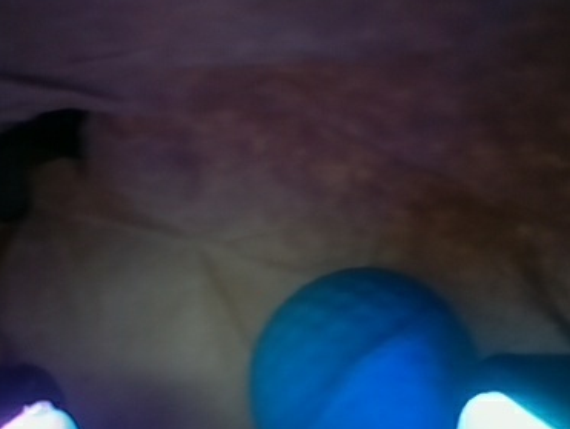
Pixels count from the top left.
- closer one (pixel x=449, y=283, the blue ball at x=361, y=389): blue ball at x=361, y=389
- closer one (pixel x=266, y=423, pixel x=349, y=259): pixel x=266, y=423
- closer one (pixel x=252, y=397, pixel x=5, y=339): pixel x=252, y=397
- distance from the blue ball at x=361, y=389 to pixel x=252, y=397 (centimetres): 1.9
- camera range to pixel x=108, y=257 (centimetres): 11.1
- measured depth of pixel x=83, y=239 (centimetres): 11.1
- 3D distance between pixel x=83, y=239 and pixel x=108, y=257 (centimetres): 0.7
